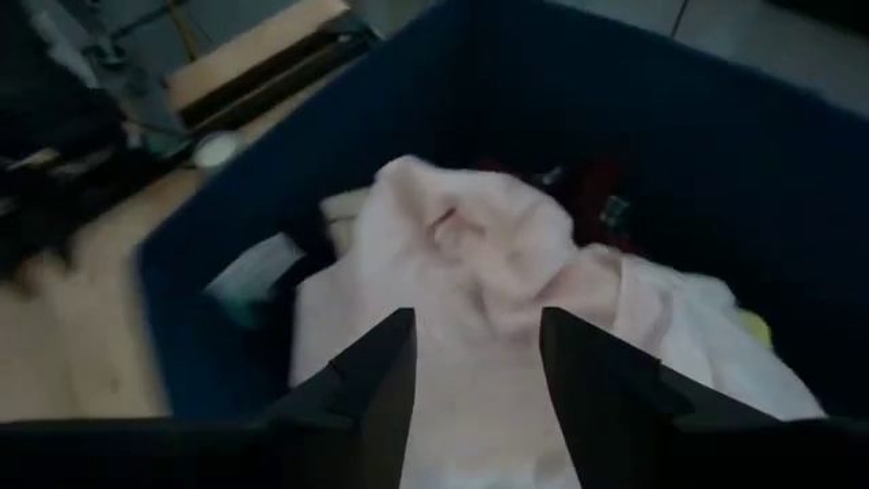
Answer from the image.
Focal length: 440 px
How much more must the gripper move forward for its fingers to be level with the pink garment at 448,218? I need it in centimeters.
12.3 cm
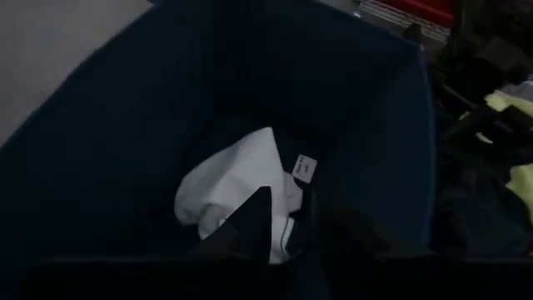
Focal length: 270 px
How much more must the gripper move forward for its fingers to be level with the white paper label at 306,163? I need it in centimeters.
35.0 cm
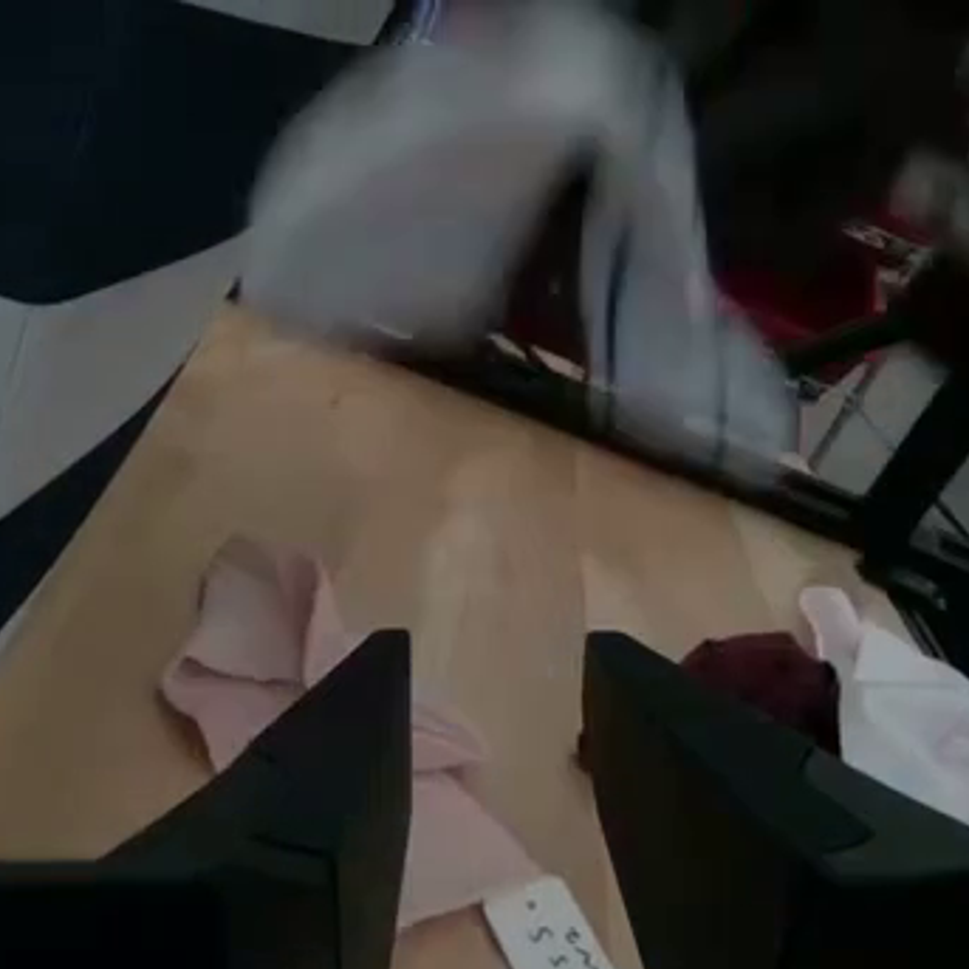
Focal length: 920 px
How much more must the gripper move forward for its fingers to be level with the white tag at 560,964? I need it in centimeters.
12.9 cm
